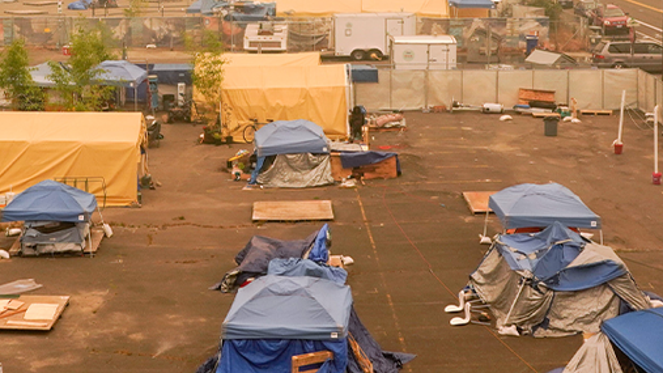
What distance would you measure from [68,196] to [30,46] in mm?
37822

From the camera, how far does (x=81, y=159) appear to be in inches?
1388

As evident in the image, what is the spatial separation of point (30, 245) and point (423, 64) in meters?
27.5

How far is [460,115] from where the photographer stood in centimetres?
4832

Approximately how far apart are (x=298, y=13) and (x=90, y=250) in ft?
120

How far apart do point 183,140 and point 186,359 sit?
2105 cm

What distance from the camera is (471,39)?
62003 mm

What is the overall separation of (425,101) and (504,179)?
11933mm

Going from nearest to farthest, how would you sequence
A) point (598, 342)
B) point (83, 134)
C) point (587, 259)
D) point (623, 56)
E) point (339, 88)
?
point (598, 342)
point (587, 259)
point (83, 134)
point (339, 88)
point (623, 56)

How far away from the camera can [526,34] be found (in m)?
62.5

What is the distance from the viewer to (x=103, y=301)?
26767 millimetres

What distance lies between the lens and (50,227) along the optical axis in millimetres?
30234

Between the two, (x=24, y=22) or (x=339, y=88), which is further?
(x=24, y=22)

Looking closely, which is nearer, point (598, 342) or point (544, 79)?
point (598, 342)

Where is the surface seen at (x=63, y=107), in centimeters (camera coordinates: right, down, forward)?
(-939, -275, 4335)

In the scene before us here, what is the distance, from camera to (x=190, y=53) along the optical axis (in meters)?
61.0

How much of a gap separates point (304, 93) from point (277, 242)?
15181 mm

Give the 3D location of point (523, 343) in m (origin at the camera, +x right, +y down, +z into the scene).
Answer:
(3.65, 3.00, 24.60)

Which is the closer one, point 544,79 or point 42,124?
point 42,124

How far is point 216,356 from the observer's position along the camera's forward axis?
22918mm

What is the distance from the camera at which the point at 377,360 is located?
23.0 metres

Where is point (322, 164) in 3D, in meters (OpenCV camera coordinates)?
(-0.29, -0.66, 37.42)

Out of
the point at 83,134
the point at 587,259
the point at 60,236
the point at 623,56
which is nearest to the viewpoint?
the point at 587,259
